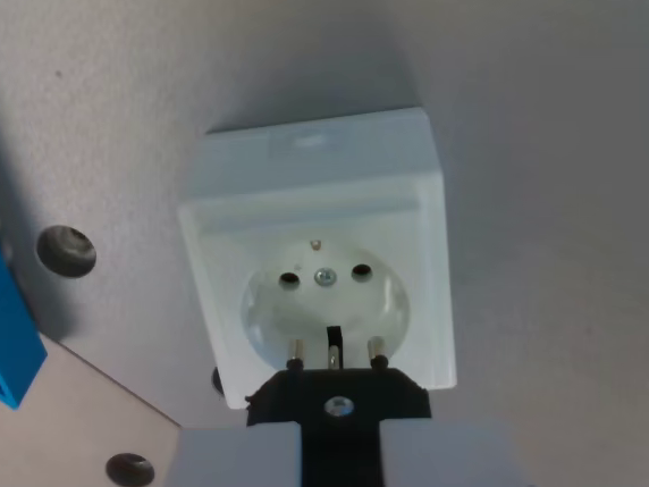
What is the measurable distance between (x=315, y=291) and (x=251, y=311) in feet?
0.067

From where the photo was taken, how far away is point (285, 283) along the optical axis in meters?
0.179

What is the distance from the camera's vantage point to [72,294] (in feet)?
0.719

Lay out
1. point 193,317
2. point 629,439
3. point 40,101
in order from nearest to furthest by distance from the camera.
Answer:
point 40,101
point 193,317
point 629,439

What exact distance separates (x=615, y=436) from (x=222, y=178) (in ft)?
0.558

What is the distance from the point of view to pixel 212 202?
0.508ft

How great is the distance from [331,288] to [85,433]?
0.400 ft

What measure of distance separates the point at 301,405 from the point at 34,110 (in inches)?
4.91

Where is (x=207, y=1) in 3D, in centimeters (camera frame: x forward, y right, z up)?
(17.9, -3.0, 6.2)

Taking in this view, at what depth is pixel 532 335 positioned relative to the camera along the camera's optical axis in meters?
0.224

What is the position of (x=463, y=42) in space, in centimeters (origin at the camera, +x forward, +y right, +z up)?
(18.2, 3.6, 5.2)

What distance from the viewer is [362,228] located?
0.502 feet

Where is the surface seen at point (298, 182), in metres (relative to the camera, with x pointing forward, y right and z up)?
(0.156, -0.006, 0.014)

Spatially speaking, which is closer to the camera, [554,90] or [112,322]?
[554,90]

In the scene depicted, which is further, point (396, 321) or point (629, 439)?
point (629, 439)

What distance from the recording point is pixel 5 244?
21.1 centimetres

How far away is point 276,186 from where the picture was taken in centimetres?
15.6

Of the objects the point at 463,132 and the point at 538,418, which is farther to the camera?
the point at 538,418

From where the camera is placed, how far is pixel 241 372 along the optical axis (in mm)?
173

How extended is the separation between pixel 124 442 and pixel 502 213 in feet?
0.502

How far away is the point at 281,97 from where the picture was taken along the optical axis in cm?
18.9

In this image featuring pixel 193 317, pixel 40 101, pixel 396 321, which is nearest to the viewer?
pixel 396 321

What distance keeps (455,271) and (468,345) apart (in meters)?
0.028
